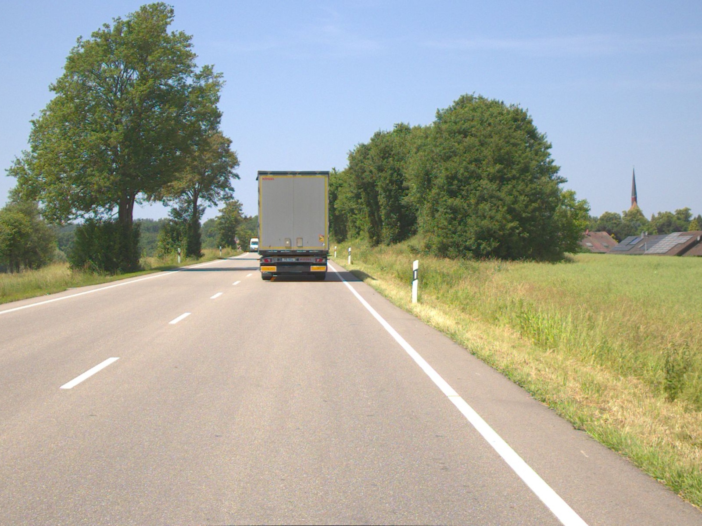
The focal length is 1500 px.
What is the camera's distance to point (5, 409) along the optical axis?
13.4m

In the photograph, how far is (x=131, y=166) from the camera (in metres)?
73.7

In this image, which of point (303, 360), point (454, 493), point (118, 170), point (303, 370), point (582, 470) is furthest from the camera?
point (118, 170)

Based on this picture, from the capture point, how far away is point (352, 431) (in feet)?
39.5

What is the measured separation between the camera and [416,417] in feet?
42.6

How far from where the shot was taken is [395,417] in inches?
516

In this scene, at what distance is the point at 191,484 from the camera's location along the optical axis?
9.38 metres

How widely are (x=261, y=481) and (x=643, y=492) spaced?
2.38 metres

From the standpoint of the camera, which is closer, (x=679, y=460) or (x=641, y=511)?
(x=641, y=511)

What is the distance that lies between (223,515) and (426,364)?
10.2m

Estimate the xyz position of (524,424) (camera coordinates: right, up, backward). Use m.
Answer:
(1.46, -1.34, -12.65)

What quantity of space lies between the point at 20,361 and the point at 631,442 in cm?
966

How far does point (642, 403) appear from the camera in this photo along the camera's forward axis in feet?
50.6

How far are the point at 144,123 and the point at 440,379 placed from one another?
58134mm

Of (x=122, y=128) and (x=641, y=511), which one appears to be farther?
(x=122, y=128)

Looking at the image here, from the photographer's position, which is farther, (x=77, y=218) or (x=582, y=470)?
(x=77, y=218)

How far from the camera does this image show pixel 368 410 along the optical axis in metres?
13.6

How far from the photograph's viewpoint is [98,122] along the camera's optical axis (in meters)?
75.6

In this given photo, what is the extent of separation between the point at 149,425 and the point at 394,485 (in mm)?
3347

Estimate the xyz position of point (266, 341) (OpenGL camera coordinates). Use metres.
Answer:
(-1.25, -1.17, -22.35)

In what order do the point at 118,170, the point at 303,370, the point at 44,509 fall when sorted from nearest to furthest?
the point at 44,509, the point at 303,370, the point at 118,170

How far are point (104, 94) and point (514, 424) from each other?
64214 millimetres

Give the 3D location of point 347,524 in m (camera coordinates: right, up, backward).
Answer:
(-0.02, -1.41, -8.17)
